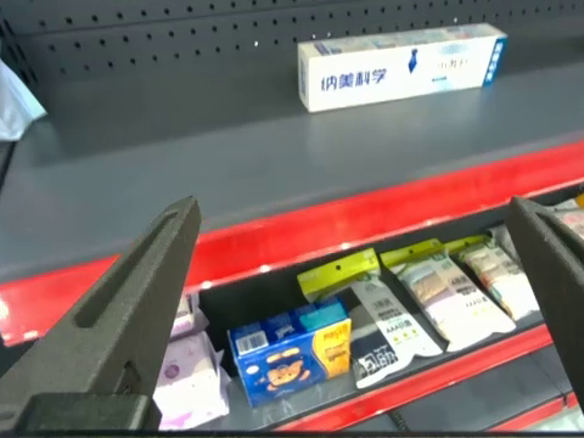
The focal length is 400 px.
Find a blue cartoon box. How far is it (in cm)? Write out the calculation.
Position in the image: (292, 347)
Opposite edges: (239, 369), (350, 332)
Apparent span = sqrt((350 - 239)**2 + (369 - 332)**2) = 117 px
Physical span ~ 15.8 cm
Distance from the camera = focal length * physical span / apparent span = 400 * 15.8 / 117 = 54.0 cm
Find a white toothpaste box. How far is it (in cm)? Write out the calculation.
Position in the image: (370, 68)
Opposite edges: (399, 33), (406, 96)
Apparent span = sqrt((406 - 399)**2 + (96 - 33)**2) = 63 px
Physical span ~ 6.3 cm
Distance from the camera = focal length * physical span / apparent span = 400 * 6.3 / 63 = 40.0 cm
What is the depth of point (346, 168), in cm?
33.2
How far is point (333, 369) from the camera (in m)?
0.612
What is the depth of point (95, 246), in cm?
27.1
